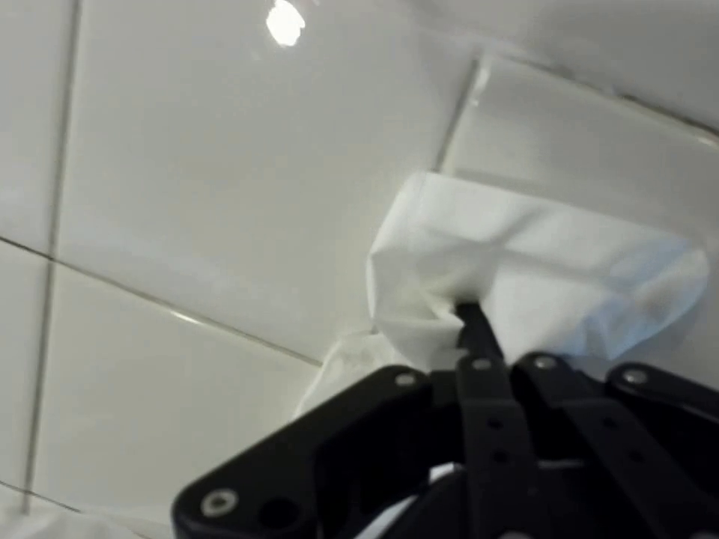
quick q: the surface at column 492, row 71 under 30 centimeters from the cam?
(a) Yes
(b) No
(a) Yes

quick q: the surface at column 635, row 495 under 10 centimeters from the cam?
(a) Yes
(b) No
(a) Yes

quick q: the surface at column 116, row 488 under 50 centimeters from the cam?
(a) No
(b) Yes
(b) Yes

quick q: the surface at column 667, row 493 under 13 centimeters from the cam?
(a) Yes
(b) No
(a) Yes

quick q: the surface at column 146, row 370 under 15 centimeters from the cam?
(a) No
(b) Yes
(a) No

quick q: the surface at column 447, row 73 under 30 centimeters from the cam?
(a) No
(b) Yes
(b) Yes

